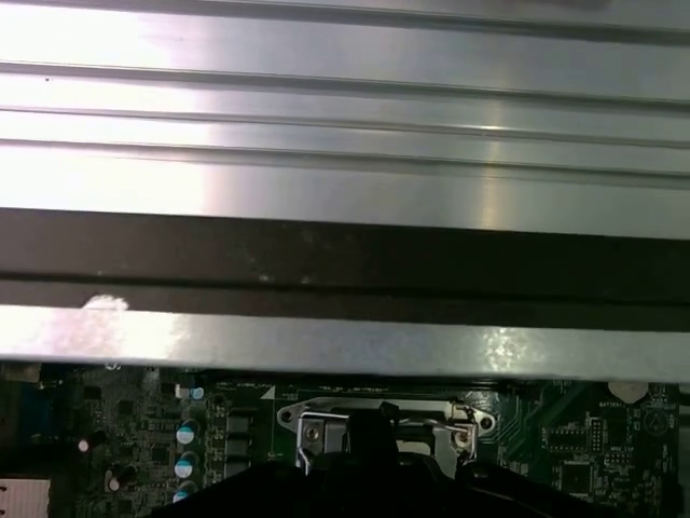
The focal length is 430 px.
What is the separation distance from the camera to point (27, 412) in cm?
18.6

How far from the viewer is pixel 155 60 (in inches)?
8.51

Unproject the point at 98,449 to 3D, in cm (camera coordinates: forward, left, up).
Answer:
(19.7, 11.5, -8.6)

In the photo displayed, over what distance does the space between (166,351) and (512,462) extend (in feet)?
0.663

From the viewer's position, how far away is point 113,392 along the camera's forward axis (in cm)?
19.8

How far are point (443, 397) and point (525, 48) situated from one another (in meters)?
0.185

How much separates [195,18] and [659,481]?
32.7cm

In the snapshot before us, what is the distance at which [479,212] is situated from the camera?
23.0 cm

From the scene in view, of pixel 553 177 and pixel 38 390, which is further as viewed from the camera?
pixel 553 177

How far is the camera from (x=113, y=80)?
0.714 ft

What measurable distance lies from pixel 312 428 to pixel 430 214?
124 millimetres

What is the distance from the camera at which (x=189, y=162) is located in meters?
0.222

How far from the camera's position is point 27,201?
0.693 ft

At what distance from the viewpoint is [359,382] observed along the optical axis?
20.2 cm

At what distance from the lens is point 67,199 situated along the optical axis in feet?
0.700

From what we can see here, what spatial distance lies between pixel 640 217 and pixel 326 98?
182mm

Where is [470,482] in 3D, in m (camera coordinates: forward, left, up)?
(0.105, -0.031, -0.054)

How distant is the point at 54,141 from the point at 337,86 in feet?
0.483

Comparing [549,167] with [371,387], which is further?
[549,167]

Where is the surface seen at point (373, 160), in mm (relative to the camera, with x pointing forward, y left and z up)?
(227, -16, 56)

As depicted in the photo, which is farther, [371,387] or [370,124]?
[370,124]
